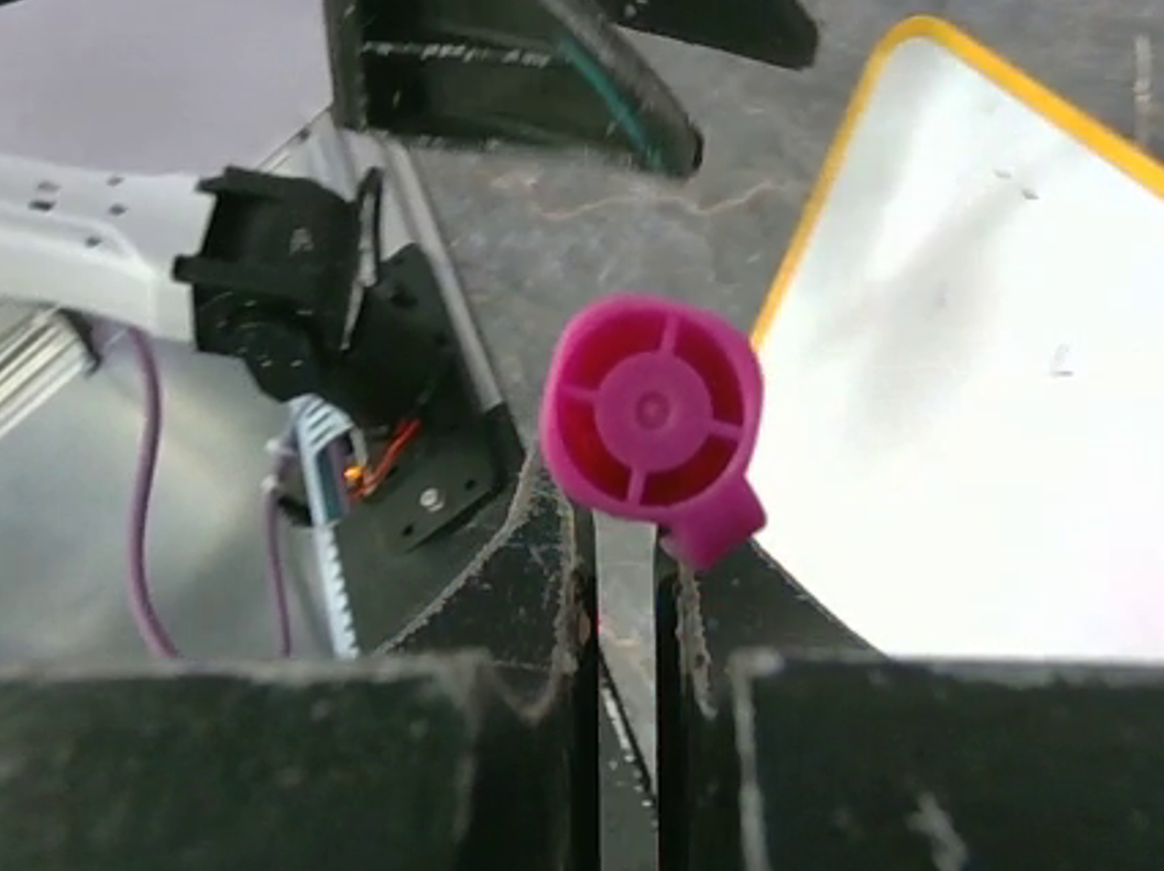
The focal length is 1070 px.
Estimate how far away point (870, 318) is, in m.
0.335
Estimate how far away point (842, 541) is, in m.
0.346
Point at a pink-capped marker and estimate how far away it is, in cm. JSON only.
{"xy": [654, 397], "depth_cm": 8.5}
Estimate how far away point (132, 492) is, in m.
0.689
